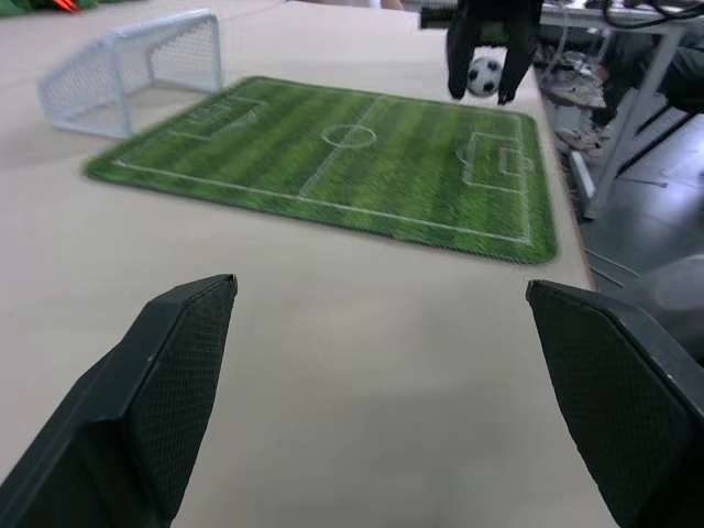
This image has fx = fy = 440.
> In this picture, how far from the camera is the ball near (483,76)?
~29 cm
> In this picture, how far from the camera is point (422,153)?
~26 cm
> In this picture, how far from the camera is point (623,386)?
~7 cm
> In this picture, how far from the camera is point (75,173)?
~22 cm
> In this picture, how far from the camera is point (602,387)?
~7 cm
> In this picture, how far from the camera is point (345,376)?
~13 cm
